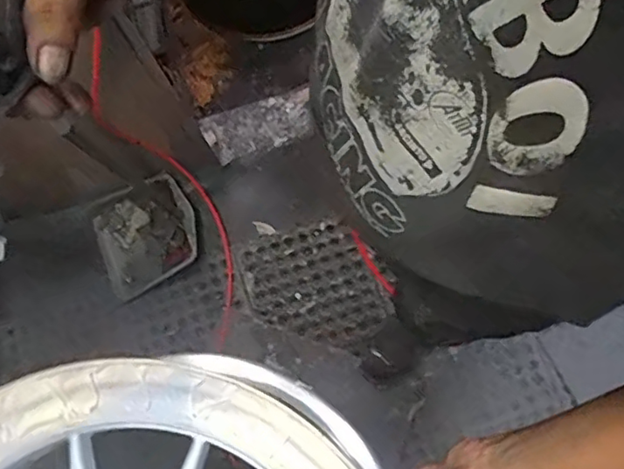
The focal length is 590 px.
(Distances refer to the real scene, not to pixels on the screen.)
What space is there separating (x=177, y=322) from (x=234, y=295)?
5.80 inches

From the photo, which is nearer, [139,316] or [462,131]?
[462,131]

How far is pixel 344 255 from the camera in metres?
1.41

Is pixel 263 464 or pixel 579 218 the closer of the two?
pixel 579 218

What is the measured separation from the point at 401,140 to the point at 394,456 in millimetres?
1106

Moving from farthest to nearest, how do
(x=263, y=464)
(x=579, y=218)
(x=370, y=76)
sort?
(x=263, y=464) → (x=370, y=76) → (x=579, y=218)

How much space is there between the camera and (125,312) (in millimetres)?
1405

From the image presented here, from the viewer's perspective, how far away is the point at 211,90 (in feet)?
4.92

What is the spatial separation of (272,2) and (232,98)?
10.16 inches

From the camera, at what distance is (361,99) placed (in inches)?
14.52

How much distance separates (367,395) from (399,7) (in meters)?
1.14

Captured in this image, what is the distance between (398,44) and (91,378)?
31.9cm

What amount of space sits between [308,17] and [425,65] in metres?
1.29

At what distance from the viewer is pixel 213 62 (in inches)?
58.90

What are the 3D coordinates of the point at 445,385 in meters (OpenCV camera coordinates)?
(0.301, 0.340, 1.334)

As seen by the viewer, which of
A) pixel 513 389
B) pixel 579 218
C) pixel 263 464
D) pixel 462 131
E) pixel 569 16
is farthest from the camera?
pixel 513 389

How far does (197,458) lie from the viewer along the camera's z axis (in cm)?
43.2

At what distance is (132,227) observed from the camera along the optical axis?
4.723ft

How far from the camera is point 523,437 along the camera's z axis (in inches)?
19.76

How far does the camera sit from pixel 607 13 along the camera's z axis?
0.715 ft

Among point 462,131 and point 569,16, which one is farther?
point 462,131

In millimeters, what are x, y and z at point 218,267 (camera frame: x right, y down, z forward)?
(-226, 80, 1437)

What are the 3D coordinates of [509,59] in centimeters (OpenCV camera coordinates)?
(8.9, -7.9, 26.6)
